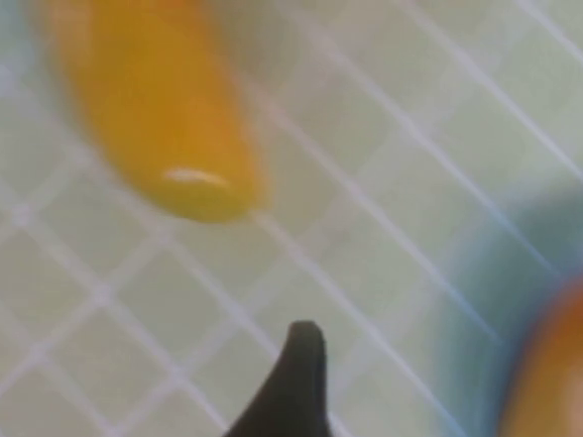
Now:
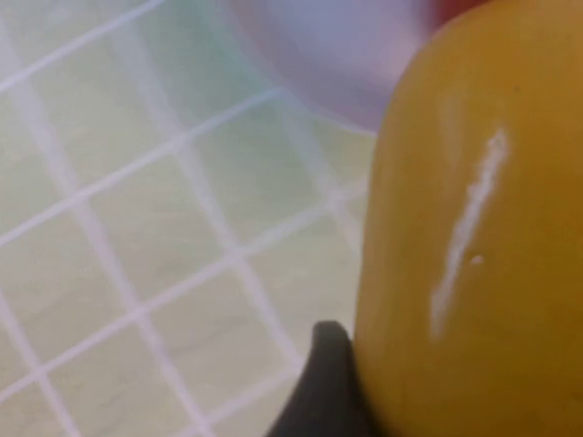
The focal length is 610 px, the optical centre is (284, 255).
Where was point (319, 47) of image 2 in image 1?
out of view
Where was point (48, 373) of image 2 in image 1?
[41, 229]
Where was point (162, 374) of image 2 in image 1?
[134, 217]
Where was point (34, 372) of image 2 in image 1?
[29, 230]
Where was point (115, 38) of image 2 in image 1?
out of view
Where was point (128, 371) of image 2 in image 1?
[105, 218]
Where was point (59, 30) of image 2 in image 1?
out of view
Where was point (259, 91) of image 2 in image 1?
out of view
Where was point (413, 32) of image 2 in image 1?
out of view
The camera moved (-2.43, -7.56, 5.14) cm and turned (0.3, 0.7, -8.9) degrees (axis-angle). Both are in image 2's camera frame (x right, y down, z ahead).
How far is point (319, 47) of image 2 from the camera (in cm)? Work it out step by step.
Match in image 1: out of view, so can't triangulate
Depth by eye ~ 24.0 cm
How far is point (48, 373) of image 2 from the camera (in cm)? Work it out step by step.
Match in image 1: (41, 229)
Lens distortion: small
Corrected for the turn = (41, 229) rotated by (-0.3, -0.7, 8.9) degrees = (39, 194)
Shift in y = 194 - 373 = -179 px
Pixels from centre = 194 - 255 = -61 px
Depth = (focal length * move down - pixels from centre * move ahead) / shift = (610 * (-7.56) - (-61) * 5.14) / (-179) = (-4611.6 - (-313.54)) / (-179) = -4298.06 / (-179) = 24.0 cm
